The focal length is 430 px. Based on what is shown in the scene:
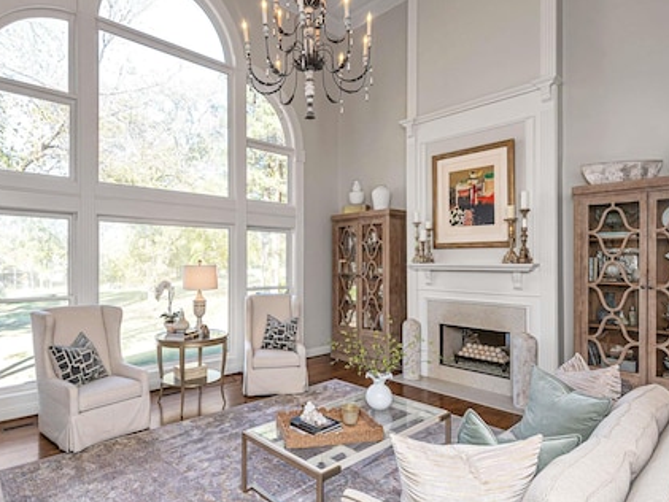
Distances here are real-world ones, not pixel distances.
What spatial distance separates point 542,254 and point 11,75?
16.8 feet

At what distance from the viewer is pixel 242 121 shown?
527cm

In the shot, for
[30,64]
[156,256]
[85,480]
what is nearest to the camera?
[85,480]

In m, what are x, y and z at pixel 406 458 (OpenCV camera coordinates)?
(0.21, 0.61, 1.28)

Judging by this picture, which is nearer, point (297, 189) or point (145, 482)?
point (145, 482)

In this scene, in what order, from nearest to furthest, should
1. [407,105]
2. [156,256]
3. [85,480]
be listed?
1. [85,480]
2. [156,256]
3. [407,105]

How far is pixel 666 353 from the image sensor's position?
12.0ft

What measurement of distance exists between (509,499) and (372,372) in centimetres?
182

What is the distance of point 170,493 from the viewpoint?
2493 mm

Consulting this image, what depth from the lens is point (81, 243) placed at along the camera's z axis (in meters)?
3.96

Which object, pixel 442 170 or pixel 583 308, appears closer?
pixel 583 308

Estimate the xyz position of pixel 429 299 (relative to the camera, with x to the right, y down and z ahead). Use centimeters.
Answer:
(110, 57, 516)

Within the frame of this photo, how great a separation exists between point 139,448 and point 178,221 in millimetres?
2448

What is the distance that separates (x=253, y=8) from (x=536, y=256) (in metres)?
4.47

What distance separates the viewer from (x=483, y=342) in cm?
499

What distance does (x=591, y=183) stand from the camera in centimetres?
398

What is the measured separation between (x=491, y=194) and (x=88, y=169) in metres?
4.04

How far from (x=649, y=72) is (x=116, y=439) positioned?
17.4ft

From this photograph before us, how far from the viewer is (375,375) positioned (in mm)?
2980

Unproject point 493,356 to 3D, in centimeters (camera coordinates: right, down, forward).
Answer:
(168, 113, 473)

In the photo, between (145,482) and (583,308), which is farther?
(583,308)

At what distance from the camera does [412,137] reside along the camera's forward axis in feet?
17.5

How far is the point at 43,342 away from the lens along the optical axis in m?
3.17
